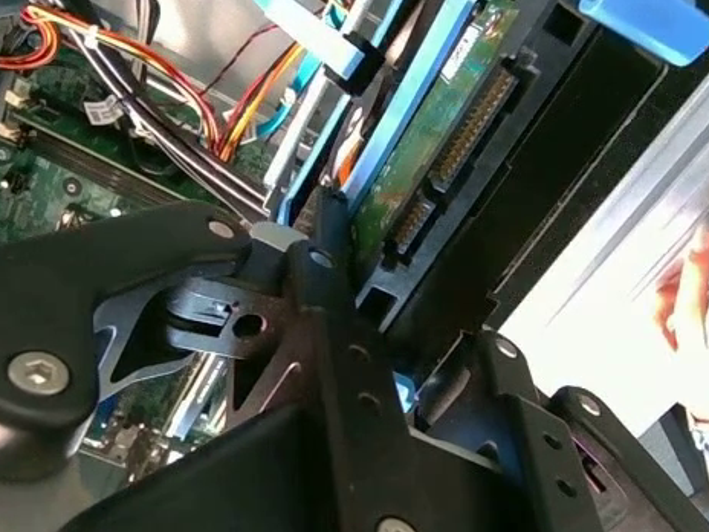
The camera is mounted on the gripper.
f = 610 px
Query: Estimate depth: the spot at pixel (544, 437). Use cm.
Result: 9.5 centimetres
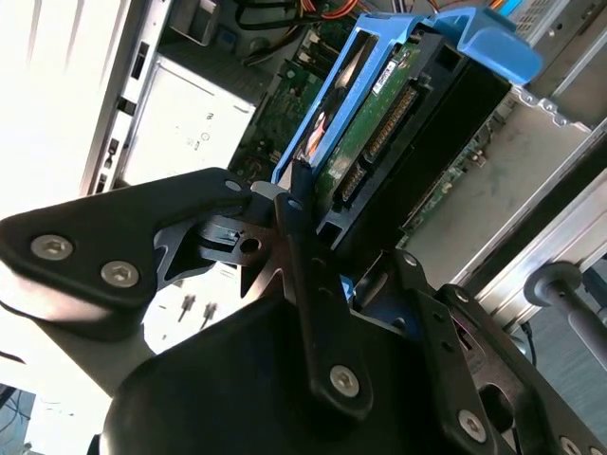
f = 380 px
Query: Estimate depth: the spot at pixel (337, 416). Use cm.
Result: 6.2 centimetres
